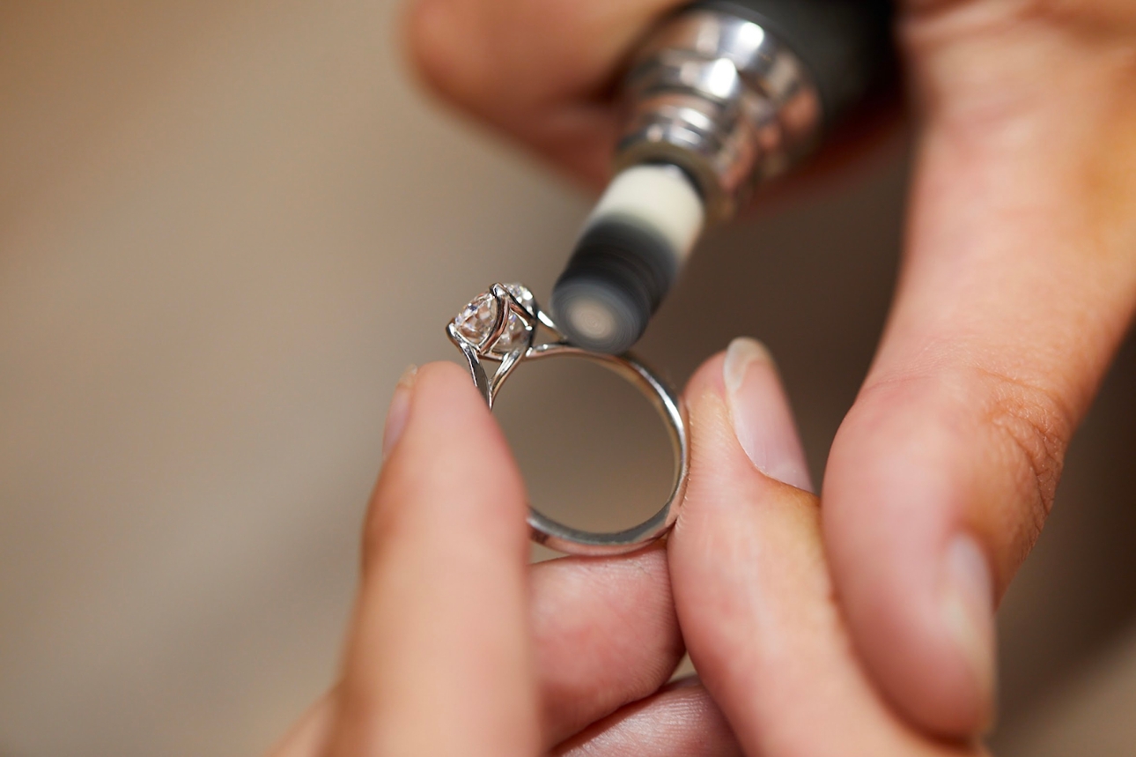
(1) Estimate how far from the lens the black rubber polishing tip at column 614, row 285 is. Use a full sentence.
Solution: The distance between the camera and the black rubber polishing tip at column 614, row 285 comes out to 11.2 cm.
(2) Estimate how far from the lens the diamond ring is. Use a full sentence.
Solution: The distance between the camera and the diamond ring comes out to 12.6 cm.
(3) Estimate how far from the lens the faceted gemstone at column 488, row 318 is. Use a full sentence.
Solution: The distance between the camera and the faceted gemstone at column 488, row 318 comes out to 12.3 cm.
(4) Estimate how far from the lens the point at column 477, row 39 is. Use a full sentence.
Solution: The distance between the camera and the point at column 477, row 39 comes out to 15.8 cm.
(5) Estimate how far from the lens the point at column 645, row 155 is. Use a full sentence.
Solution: The distance between the camera and the point at column 645, row 155 comes out to 13.2 cm.
